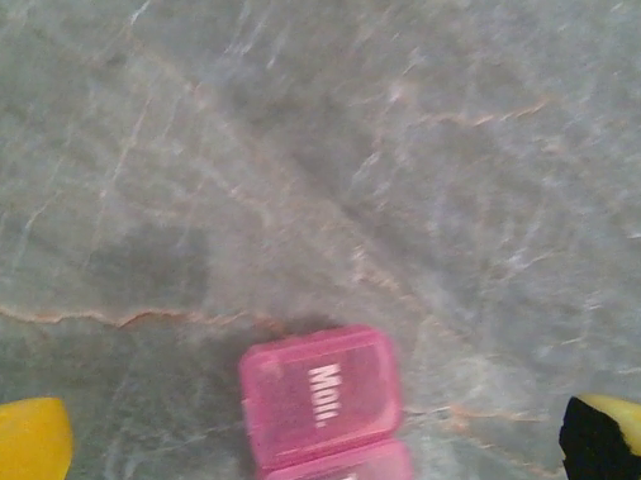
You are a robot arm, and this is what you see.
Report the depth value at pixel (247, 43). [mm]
About 146 millimeters
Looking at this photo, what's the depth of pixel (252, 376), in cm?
About 12.0 centimeters
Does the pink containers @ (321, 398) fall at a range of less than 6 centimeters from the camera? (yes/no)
No
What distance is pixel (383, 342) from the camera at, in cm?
About 13.1 centimeters
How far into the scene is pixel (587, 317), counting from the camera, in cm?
About 18.0 centimeters
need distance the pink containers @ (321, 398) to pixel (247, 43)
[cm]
About 10.2 centimeters
